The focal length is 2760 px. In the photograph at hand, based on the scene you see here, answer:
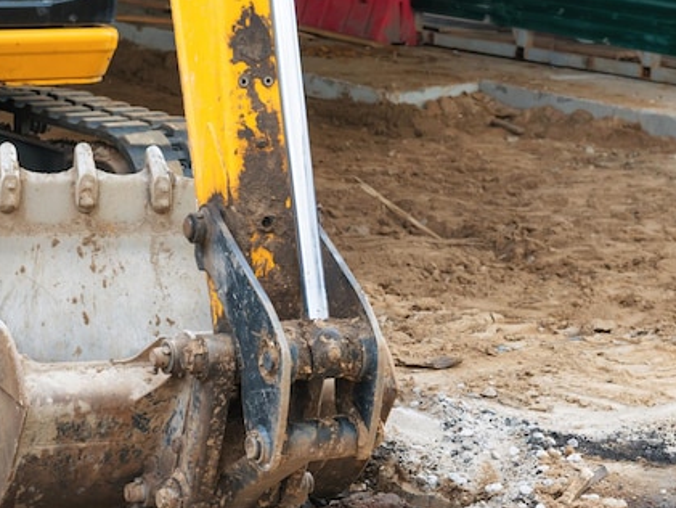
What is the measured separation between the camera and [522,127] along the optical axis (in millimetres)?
18488

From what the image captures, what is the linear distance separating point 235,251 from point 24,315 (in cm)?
284

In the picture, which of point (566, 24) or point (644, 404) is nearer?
point (644, 404)

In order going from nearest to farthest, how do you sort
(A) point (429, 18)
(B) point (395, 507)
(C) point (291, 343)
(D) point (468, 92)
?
1. (C) point (291, 343)
2. (B) point (395, 507)
3. (D) point (468, 92)
4. (A) point (429, 18)

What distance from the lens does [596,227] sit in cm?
1419

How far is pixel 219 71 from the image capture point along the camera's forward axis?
6.46 meters

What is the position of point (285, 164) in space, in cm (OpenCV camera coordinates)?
(-12, -21, 649)

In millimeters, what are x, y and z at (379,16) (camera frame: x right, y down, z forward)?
(354, -2010, 23442)

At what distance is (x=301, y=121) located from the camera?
6322mm

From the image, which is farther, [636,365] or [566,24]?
[566,24]

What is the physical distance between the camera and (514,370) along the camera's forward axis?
10.1 metres

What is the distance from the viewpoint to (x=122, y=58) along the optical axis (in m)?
23.1

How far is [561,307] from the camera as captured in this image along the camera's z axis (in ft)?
38.8

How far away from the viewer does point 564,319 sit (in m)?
11.6

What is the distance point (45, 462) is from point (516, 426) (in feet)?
7.40

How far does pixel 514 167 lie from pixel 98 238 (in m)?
7.72

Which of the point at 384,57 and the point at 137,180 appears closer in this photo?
the point at 137,180

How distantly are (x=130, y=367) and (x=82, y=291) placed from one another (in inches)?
90.1

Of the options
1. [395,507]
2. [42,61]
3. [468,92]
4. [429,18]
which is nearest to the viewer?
[395,507]

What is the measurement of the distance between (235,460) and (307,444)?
0.47 m

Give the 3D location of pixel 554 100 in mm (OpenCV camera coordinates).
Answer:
(1467, -1038, 18705)

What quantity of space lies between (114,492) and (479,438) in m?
1.78

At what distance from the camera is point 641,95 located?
18926 mm
